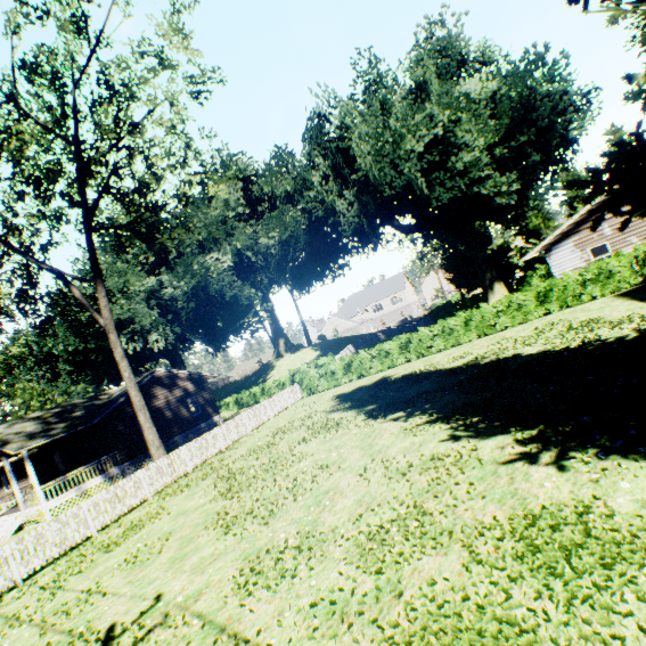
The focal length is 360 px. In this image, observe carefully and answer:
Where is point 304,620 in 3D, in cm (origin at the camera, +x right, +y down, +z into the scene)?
(-26, 416, 496)

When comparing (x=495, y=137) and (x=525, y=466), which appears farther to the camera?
(x=495, y=137)

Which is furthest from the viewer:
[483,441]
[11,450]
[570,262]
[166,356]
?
[166,356]

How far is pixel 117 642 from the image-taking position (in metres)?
6.00

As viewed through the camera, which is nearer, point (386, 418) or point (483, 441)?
point (483, 441)

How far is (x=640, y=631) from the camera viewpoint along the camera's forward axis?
3.31 metres

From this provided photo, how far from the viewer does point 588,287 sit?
20358mm

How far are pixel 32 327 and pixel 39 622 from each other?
17459 mm

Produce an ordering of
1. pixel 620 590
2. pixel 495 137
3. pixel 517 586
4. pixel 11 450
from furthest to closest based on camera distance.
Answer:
pixel 495 137, pixel 11 450, pixel 517 586, pixel 620 590

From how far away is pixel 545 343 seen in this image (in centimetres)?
1502

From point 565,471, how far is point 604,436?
3.84ft

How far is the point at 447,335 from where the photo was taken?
23672mm

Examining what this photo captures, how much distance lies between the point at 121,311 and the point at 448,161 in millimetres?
30793

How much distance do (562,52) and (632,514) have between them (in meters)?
32.4

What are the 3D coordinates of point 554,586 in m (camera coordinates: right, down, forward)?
(2.57, 2.94, 4.08)

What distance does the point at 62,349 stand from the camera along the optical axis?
121ft

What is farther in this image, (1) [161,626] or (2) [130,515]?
(2) [130,515]

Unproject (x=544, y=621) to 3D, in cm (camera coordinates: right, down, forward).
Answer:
(225, 305, 372)

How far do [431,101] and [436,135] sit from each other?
6.93 feet

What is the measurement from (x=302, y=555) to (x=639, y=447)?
5906mm

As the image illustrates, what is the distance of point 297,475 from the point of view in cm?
1111

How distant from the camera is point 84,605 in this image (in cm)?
788

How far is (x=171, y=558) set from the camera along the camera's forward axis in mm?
8668
